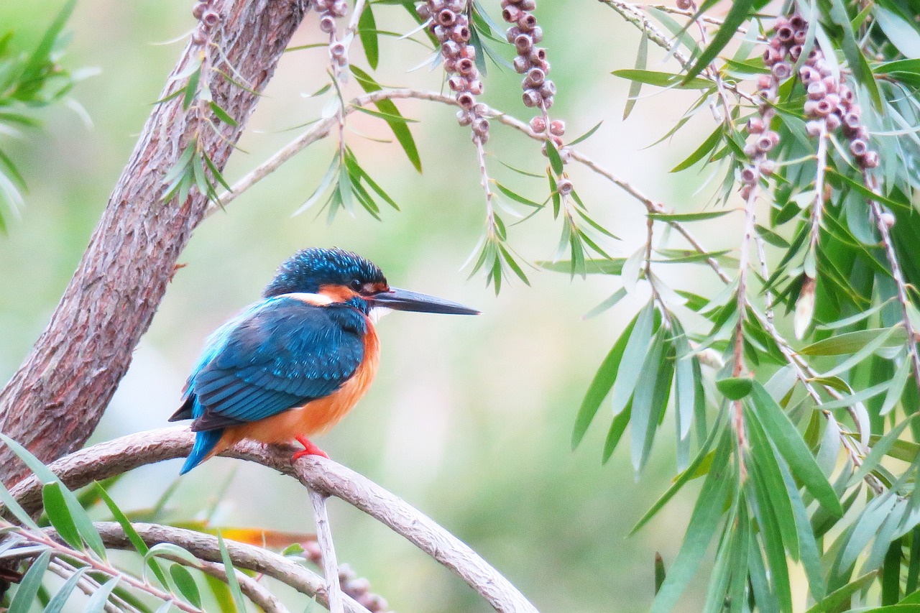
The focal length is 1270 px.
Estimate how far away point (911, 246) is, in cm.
53.4
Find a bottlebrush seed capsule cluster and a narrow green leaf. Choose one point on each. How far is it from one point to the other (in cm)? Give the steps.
Bottlebrush seed capsule cluster: pixel (817, 105), depth ≈ 44.0 cm
Narrow green leaf: pixel (772, 482), depth ≈ 45.9 cm
Offset across the image ≈ 13.4 cm
Depth offset = 45.9 − 44.0 = 1.9 cm
Total distance = √(offset across the image² + depth offset²) = √(13.4² + 1.9²) = 13.5 cm
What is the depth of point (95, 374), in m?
0.62
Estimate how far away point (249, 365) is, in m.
0.67
